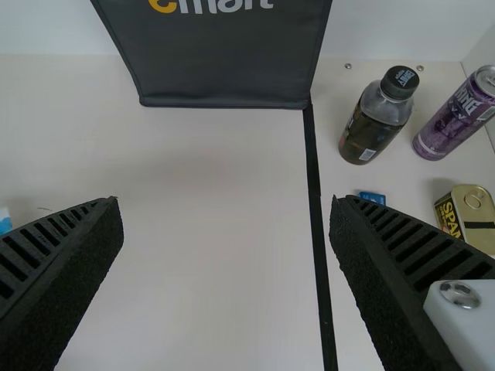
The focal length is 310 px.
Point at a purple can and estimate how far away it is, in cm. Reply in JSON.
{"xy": [461, 111], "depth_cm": 40.5}
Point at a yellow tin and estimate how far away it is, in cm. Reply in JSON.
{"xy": [467, 216], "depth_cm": 41.7}
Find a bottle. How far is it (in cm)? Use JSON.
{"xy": [375, 116], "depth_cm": 39.0}
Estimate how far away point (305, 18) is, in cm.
38.9
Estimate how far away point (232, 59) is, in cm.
45.1
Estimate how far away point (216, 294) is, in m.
0.41
